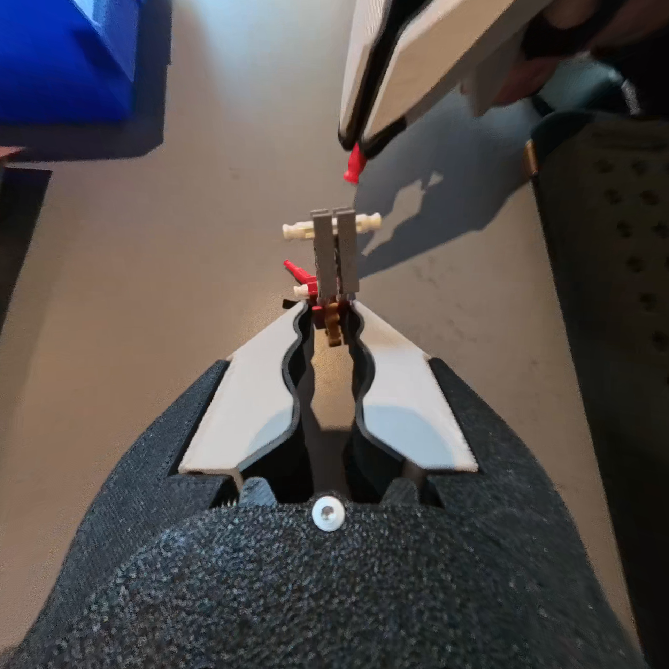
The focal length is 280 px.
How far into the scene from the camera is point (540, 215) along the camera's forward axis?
181 millimetres

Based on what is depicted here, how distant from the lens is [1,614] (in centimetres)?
12.1

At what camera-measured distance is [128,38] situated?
0.152 meters

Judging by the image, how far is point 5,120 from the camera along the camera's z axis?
172mm

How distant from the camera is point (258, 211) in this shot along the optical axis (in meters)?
0.172

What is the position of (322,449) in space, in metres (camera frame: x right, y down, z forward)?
(-0.006, 0.059, 0.144)

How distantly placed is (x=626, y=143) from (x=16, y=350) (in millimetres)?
368

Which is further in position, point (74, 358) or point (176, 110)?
point (176, 110)

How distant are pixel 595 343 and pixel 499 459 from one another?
0.448ft

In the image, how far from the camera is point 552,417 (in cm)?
15.4

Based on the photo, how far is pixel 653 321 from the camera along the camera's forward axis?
14.6cm

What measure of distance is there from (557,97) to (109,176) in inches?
11.90

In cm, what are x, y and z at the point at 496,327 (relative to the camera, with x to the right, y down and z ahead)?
(9.4, -0.4, 16.4)

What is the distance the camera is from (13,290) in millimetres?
153

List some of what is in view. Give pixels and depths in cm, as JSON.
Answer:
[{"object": "toy assembly", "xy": [335, 253], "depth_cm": 9.6}]

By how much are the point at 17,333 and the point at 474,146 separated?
0.294 meters

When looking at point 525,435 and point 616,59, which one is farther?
point 616,59

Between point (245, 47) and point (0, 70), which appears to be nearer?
point (0, 70)
